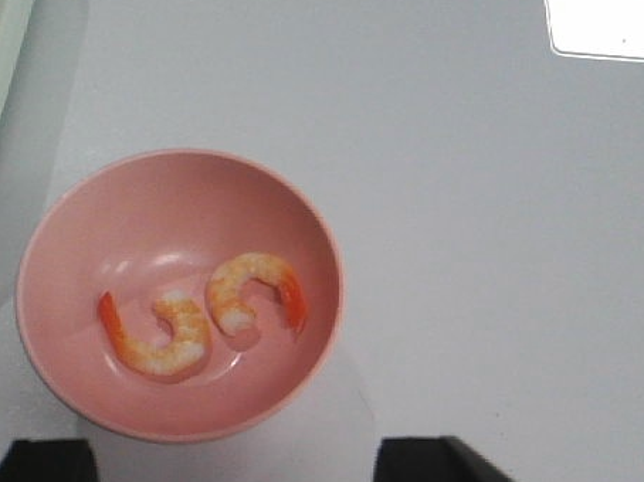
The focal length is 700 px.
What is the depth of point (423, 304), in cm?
34.4
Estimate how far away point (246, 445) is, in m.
0.315
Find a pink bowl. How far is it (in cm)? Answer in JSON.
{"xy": [143, 230], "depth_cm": 33.2}
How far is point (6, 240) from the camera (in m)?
0.361
